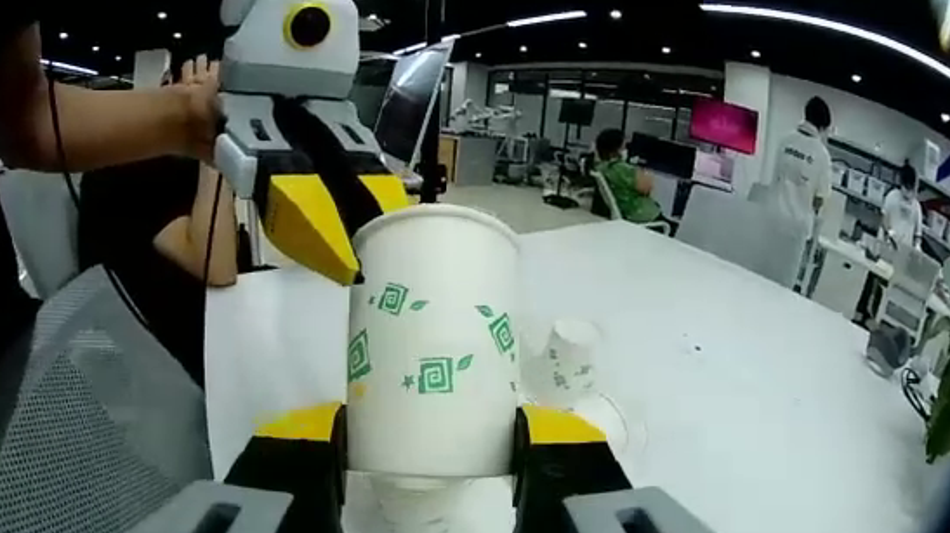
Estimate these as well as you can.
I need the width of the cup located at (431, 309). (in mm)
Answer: 52 mm.
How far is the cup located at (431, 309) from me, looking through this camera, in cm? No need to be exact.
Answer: 10 cm.
